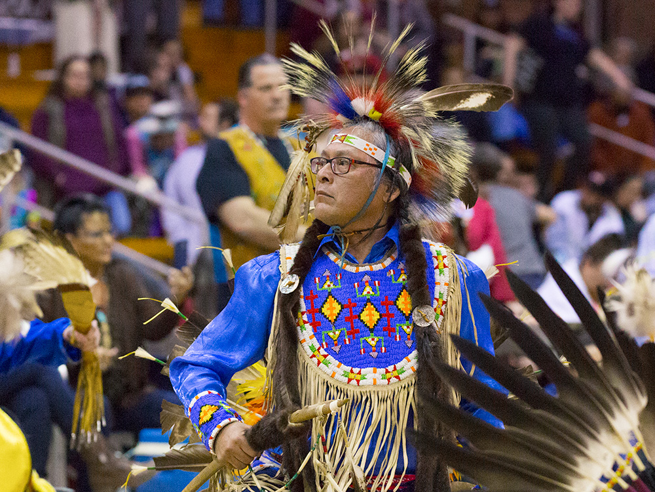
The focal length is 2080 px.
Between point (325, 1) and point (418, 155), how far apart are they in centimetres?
1625

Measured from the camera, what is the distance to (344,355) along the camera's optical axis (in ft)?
16.2

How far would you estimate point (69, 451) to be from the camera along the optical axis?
9.50 meters

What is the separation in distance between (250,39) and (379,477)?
60.5ft

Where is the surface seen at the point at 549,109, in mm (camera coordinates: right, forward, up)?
(1875, 17626, 1150)

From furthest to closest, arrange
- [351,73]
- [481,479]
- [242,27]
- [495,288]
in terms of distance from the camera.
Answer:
[242,27] → [495,288] → [351,73] → [481,479]

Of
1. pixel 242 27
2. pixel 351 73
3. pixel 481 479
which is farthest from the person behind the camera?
pixel 242 27

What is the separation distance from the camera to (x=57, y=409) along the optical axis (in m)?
8.94

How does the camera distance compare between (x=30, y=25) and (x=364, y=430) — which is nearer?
(x=364, y=430)

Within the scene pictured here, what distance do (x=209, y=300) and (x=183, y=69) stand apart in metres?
9.04

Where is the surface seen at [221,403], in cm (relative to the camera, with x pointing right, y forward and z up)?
(-24, 466, -35)

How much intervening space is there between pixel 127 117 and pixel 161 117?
325mm

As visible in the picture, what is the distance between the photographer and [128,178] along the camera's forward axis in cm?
1535

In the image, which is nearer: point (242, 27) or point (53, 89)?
point (53, 89)

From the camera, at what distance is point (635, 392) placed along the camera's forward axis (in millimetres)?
4214

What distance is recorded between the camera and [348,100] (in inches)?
207

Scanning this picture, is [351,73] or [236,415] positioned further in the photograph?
[351,73]

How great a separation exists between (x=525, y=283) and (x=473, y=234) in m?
6.99

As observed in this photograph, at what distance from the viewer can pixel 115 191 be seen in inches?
589

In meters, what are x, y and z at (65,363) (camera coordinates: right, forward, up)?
(-0.91, 7.18, -0.40)

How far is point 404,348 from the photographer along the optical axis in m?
4.94

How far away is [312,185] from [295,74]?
371 mm

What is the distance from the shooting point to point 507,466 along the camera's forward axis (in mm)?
3955
